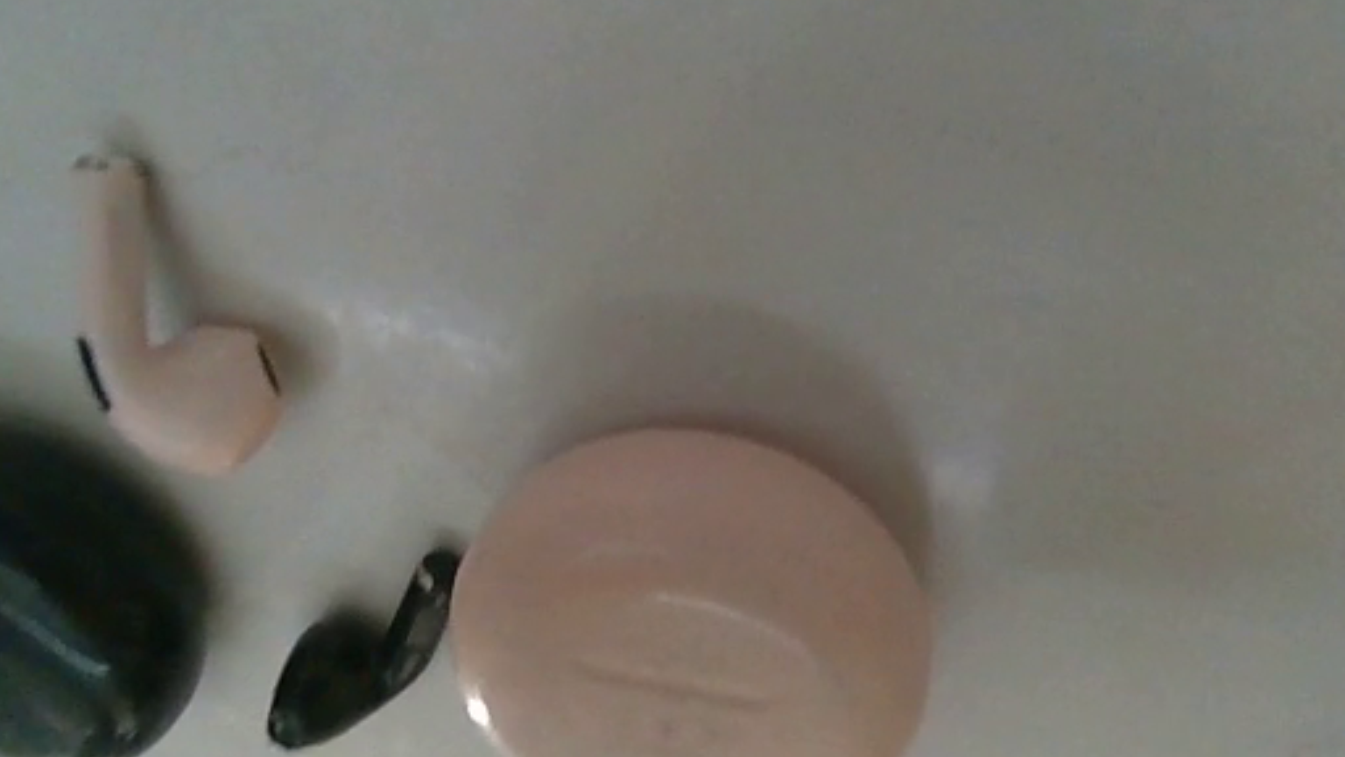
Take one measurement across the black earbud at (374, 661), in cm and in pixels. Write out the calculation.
True span ≈ 1.2 cm
Endpoints: (341, 612), (395, 693)
Apparent span = sqrt((395 - 341)^2 + (693 - 612)^2) = 97 px
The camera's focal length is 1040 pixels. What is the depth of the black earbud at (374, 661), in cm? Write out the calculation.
Depth = focal length * true span / apparent span = 1040 * 1.2 / 97 = 12.9 cm
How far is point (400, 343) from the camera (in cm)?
10.6
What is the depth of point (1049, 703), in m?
0.12
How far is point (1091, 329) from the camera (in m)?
0.09
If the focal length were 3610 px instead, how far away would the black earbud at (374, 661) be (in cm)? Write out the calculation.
Depth = focal length * true span / apparent span = 3610 * 1.2 / 97 = 44.7 cm
